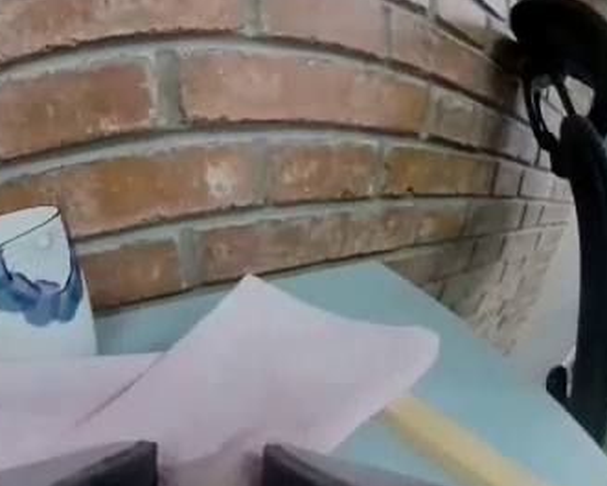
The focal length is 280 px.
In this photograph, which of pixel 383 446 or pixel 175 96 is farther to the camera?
pixel 175 96

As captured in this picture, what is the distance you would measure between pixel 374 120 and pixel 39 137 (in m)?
0.249

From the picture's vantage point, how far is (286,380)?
0.438ft

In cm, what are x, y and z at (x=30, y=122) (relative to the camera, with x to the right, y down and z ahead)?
(-14.6, -8.2, 10.9)

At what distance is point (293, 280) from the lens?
23.5cm

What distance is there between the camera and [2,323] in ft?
0.189

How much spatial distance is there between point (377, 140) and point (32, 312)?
276 mm

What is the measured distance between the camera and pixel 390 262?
12.99 inches

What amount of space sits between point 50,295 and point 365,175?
0.253 meters

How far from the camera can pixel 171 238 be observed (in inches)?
7.21

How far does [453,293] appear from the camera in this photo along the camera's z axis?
457 mm

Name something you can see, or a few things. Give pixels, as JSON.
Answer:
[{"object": "black chair", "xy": [584, 207]}]

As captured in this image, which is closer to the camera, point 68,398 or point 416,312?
point 68,398

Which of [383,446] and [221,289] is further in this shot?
[221,289]

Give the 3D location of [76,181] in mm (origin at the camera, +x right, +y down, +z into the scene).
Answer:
(-134, -46, 135)

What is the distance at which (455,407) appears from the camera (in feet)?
0.455

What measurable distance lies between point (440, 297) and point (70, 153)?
1.591 feet

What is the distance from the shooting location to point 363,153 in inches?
9.99
